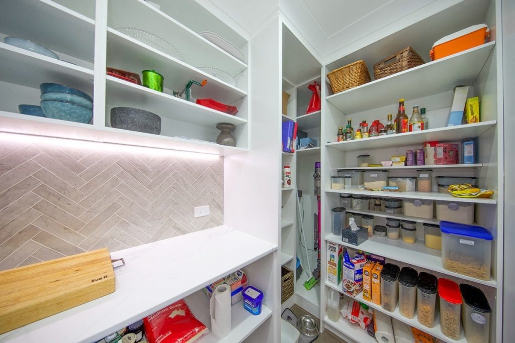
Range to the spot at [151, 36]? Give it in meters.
0.868 meters or so.
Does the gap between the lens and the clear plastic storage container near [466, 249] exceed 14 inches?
yes
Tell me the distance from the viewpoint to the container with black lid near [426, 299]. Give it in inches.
Close to 36.8 inches.
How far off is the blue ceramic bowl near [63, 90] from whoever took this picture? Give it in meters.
I'd say 0.632 meters.
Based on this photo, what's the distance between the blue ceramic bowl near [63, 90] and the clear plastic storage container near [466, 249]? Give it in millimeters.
1720 millimeters
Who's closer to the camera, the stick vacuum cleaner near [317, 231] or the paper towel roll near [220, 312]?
The paper towel roll, by the look of it.
